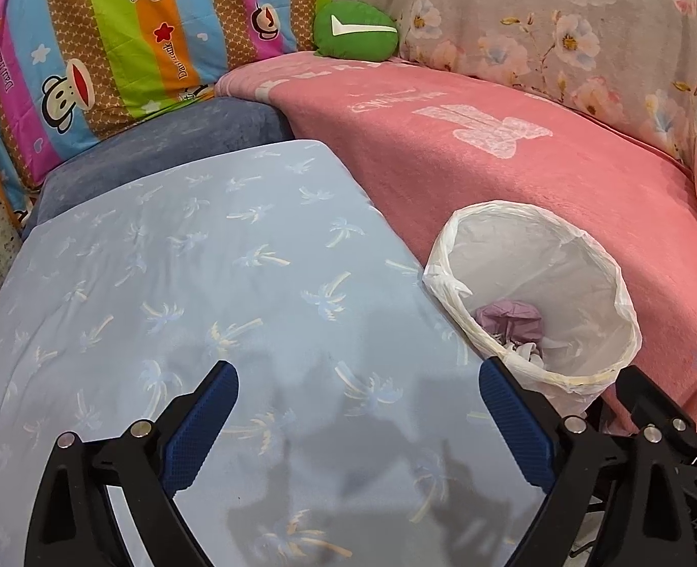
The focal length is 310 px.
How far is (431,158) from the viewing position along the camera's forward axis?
43.9 centimetres

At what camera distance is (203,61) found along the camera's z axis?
0.775 m

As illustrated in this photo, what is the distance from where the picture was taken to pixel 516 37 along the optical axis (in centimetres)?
64.5

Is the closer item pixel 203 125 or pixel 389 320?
pixel 389 320

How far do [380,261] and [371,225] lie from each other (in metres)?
0.059

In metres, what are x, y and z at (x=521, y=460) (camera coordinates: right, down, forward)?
(0.051, 0.053, 0.072)

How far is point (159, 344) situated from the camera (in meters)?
0.237

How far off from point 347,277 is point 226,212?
0.191 metres

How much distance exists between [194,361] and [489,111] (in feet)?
2.273

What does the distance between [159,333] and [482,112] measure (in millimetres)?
677

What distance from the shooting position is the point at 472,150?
403 mm

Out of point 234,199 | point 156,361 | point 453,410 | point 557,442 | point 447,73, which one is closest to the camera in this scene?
point 557,442

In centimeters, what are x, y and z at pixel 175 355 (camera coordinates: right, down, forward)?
(-14.6, 6.2, 23.1)

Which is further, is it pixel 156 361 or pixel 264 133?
pixel 264 133

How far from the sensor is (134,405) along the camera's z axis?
0.196 metres

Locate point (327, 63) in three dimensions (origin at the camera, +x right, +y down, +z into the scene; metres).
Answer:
(-0.080, -0.758, 0.887)

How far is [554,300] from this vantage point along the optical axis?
0.375m

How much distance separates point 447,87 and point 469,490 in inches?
33.12

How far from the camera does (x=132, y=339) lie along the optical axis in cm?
24.0

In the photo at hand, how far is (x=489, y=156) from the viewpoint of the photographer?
15.49 inches

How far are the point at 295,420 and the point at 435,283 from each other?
6.24 inches

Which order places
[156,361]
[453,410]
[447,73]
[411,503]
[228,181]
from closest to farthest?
[411,503] < [453,410] < [156,361] < [228,181] < [447,73]
